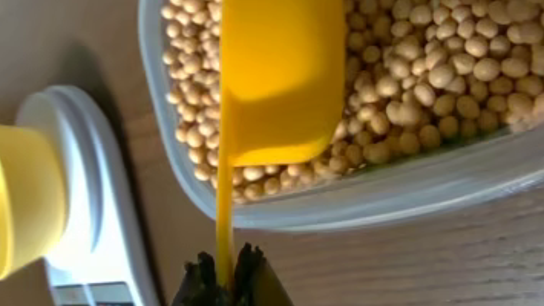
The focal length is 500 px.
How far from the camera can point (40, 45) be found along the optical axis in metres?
0.44

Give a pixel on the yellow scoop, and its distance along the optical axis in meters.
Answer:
(273, 26), 0.123 meters

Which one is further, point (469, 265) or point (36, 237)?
point (36, 237)

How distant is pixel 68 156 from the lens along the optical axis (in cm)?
34.2

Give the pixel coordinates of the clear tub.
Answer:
(466, 179)

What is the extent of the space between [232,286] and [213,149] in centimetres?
10.6

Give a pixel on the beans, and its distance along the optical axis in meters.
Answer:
(466,3), 0.149 meters

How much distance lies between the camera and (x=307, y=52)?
0.12m

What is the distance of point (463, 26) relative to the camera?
0.15m

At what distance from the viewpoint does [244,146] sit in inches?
4.67

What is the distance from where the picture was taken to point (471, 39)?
0.485 ft

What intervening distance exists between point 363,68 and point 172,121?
7.7 centimetres

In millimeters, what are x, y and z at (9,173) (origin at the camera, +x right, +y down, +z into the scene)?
(-173, 14, 313)

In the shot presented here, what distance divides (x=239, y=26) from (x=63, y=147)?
26.5 centimetres

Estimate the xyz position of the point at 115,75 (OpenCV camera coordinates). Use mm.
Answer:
(-116, -57, 355)

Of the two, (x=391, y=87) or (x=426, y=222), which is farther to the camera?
(x=426, y=222)

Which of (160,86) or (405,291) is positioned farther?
(405,291)

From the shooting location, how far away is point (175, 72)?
0.19 m

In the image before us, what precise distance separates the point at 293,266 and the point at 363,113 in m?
0.12

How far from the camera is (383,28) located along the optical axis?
6.22 inches
